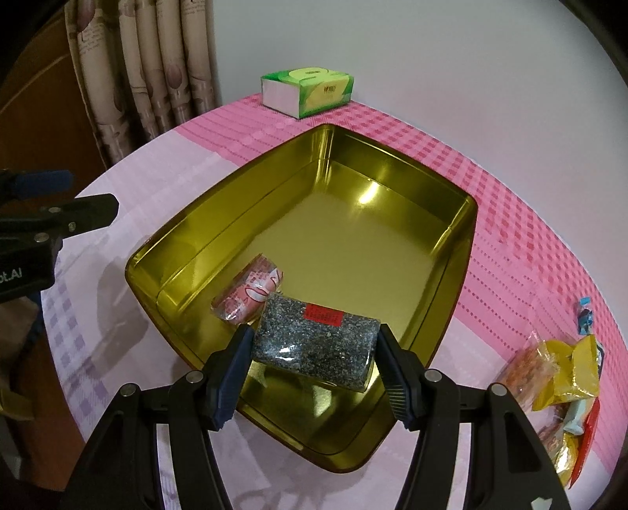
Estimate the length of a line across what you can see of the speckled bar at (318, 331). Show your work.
Actual span ≈ 3.2 cm
Edge pixels: (306, 375), (326, 307)
Apparent span = √((326 − 306)² + (375 − 307)²) = 71 px
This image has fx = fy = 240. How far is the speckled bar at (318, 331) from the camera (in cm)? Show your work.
Depth = focal length × actual span ÷ apparent span = 240 × 3.2 ÷ 71 = 10.8 cm
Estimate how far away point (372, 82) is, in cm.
34.5
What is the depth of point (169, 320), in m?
0.15
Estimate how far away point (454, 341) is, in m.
0.16
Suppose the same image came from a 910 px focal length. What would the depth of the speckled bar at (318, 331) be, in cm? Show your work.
Depth = focal length × actual span ÷ apparent span = 910 × 3.2 ÷ 71 = 41.0 cm
